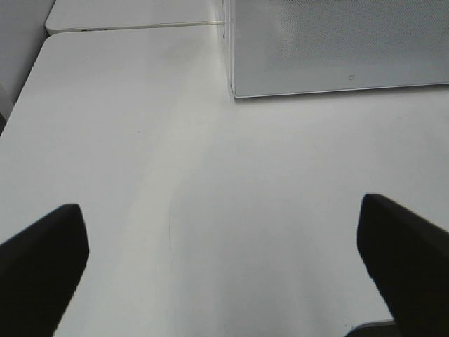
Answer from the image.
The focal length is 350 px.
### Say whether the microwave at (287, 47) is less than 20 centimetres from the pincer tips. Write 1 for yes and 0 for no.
0

